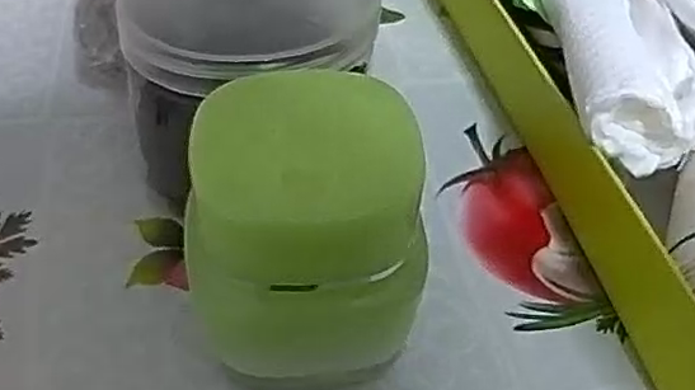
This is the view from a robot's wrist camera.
**Give the true size of the green jar along its longest axis. I need it in centimetres. Roughly is fine. Just the number.**
7

**How far away does the green jar sit from the point where this was shot? I need it in centimetres. Roughly is fine. Just the number.**
15

**How far should the jaws open to grab the green jar? I need it in centimetres. Roughly is fine. Just the number.**
5

